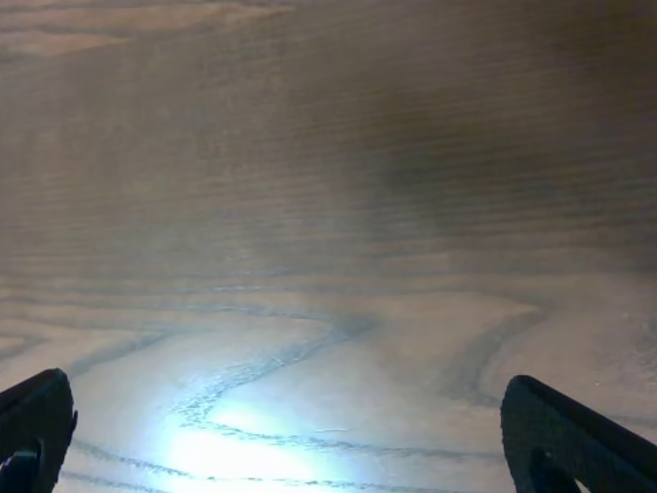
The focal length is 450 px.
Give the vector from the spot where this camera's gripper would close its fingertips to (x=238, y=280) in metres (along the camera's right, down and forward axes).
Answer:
(-0.039, -0.016, 0.147)

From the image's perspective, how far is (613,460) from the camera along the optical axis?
0.068 meters

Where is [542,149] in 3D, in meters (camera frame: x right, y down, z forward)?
(0.107, -0.049, 0.234)

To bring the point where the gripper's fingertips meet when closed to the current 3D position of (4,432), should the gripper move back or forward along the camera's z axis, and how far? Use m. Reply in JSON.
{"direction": "back", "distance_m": 0.026}

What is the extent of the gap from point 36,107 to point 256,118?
147 mm

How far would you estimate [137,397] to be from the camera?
24.1 centimetres

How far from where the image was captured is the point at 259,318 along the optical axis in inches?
9.40

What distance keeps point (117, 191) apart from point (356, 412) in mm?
185

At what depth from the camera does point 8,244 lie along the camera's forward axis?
0.257 metres

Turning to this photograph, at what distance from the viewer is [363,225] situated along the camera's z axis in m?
0.238

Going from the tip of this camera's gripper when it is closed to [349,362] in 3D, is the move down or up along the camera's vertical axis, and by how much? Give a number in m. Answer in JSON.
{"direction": "down", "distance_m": 0.025}

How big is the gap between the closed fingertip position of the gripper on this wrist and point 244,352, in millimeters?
150

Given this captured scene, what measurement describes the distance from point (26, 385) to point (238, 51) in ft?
0.743

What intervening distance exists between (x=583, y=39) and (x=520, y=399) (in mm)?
219

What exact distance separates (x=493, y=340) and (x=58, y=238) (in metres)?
0.252

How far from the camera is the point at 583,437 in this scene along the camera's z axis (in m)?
0.074

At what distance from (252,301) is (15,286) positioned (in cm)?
15.1

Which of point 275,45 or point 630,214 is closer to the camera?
point 630,214

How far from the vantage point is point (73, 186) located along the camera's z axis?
25.6 cm

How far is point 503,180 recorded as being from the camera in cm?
23.4

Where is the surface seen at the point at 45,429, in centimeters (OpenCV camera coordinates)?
(-5.5, 3.6, 8.1)

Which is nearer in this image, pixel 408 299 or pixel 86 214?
pixel 408 299

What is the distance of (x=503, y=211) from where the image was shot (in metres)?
0.233

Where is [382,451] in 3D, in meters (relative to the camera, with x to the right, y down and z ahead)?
(0.027, 0.103, 0.227)
